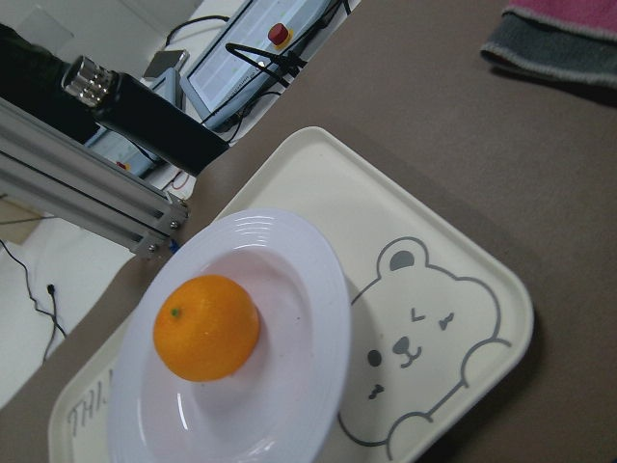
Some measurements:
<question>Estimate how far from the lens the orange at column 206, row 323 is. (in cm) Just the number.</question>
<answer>30.2</answer>
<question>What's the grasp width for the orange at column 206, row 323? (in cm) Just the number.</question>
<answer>7.4</answer>
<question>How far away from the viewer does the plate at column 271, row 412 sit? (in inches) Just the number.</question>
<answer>11.7</answer>
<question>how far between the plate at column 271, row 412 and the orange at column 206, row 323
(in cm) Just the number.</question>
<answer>7.3</answer>
